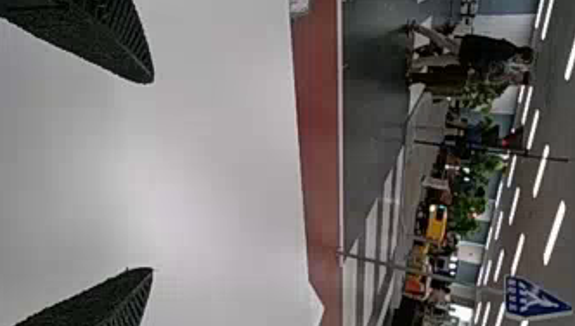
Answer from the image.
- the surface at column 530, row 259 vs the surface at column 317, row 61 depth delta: 4.64 m
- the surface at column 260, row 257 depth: 0.51 m
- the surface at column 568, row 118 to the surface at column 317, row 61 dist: 6.14 m
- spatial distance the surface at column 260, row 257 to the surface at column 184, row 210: 0.18 m
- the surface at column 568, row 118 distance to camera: 6.56 m
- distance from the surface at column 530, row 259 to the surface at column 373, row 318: 3.78 m
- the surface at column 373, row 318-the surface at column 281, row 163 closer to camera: the surface at column 281, row 163
